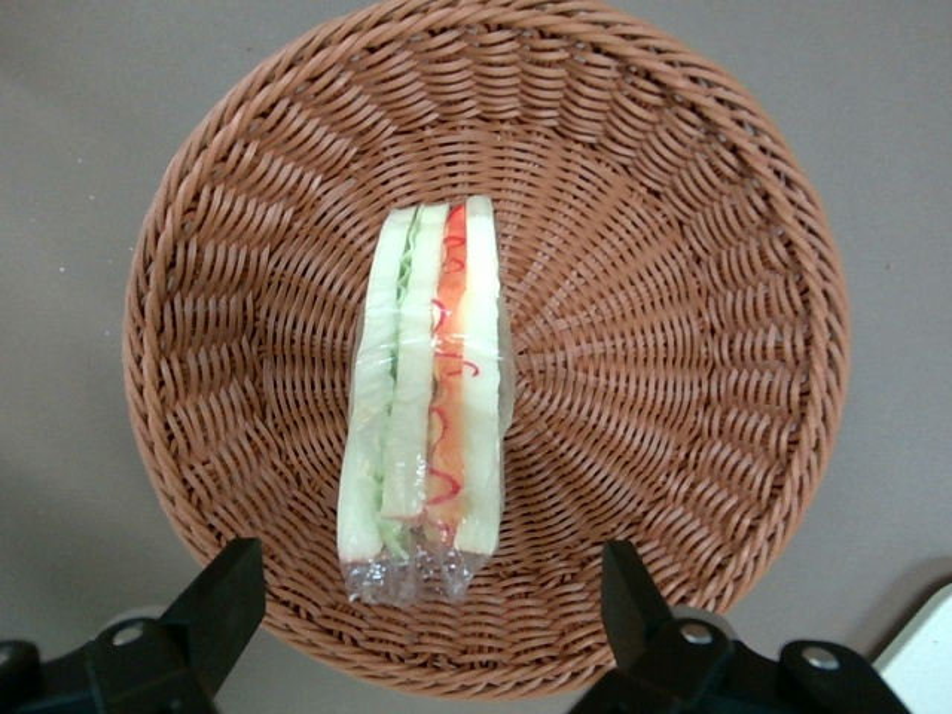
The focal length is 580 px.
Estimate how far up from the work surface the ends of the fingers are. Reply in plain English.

The tips are 13 centimetres up.

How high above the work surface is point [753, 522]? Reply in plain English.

Its height is 6 centimetres.

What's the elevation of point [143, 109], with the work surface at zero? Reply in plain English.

It's 0 centimetres up.

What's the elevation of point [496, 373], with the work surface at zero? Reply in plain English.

Its height is 10 centimetres.

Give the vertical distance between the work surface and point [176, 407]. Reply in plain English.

Its height is 5 centimetres.

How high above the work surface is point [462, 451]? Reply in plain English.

It's 12 centimetres up.

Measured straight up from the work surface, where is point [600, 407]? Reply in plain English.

Its height is 2 centimetres.

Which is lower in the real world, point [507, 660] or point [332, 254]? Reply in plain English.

Point [332, 254] is lower.

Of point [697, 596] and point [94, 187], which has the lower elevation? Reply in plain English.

It's point [94, 187].

